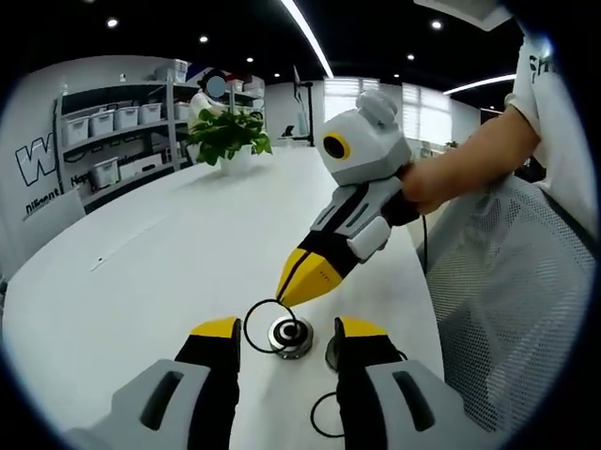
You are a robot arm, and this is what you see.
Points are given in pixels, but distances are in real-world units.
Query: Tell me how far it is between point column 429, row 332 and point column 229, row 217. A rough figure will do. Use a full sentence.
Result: In the real scene, point column 429, row 332 and point column 229, row 217 are separated by 424mm, point to point.
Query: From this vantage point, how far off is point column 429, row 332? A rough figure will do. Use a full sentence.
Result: Point column 429, row 332 lies at roughly 162mm from the camera.
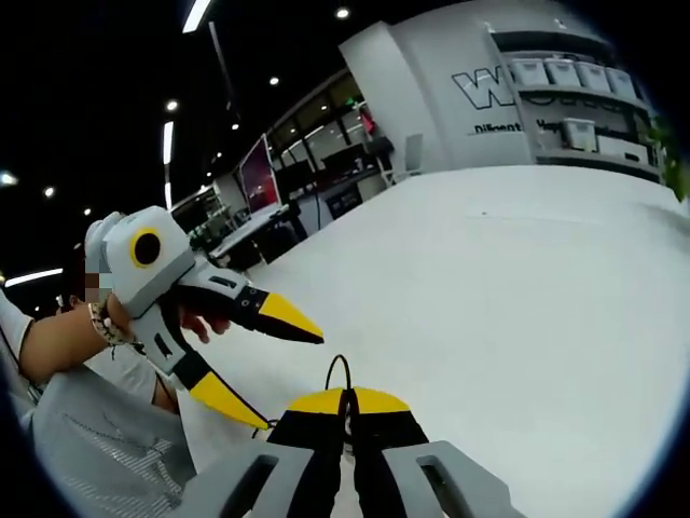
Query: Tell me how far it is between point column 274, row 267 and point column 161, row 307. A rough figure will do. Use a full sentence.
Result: In the real scene, point column 274, row 267 and point column 161, row 307 are separated by 449mm, point to point.
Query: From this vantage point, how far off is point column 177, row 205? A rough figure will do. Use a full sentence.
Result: Point column 177, row 205 lies at roughly 3758mm from the camera.
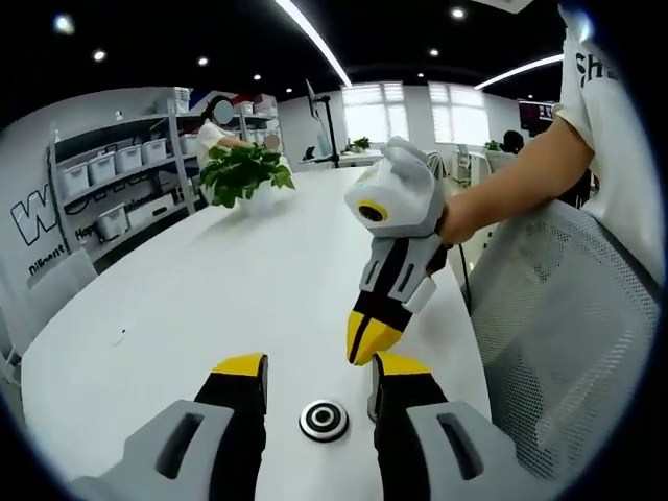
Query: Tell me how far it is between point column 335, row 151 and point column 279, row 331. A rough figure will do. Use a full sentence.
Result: In the real scene, point column 335, row 151 and point column 279, row 331 are separated by 2037mm, point to point.
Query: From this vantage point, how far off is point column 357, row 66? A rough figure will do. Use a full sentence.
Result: Point column 357, row 66 lies at roughly 3559mm from the camera.
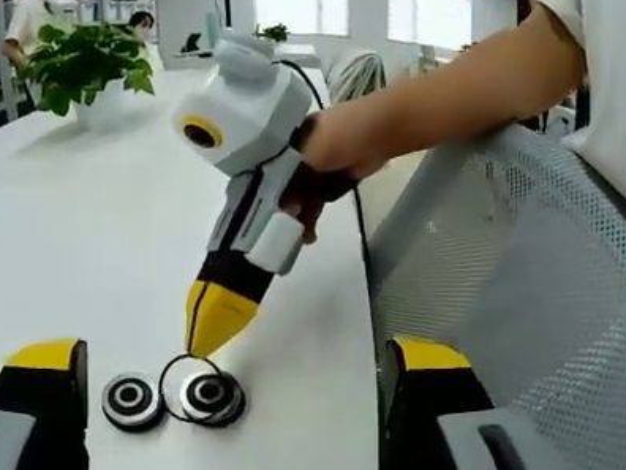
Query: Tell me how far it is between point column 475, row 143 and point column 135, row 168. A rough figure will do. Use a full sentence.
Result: In the real scene, point column 475, row 143 and point column 135, row 168 are separated by 523mm, point to point.
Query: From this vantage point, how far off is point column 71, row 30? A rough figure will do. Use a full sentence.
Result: Point column 71, row 30 lies at roughly 545mm from the camera.
